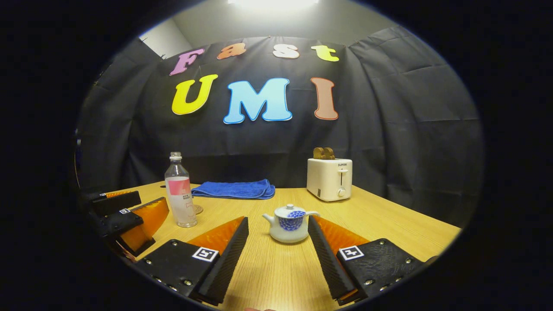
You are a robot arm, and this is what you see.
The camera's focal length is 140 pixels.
Which one is farther, camera-wise: the small round coaster located at (198, 211) or the bottle located at (180, 196)?

the small round coaster

Depth comparison between the small white teapot located at (288, 224) and the white toaster located at (329, 179): which is farther?

the white toaster

Report the depth value at the spot at (194, 191). Use centimeters.

approximately 48.2cm

From the camera's point of view, which is nearer: the spot at (308, 83) or the folded blue towel located at (233, 188)?

the folded blue towel located at (233, 188)

which is deeper the spot at (344, 191) or the spot at (199, 218)

the spot at (344, 191)

Give an estimate of the distance between the small round coaster located at (198, 211) and the bottle located at (180, 196). Use centimeters.

approximately 14.0cm

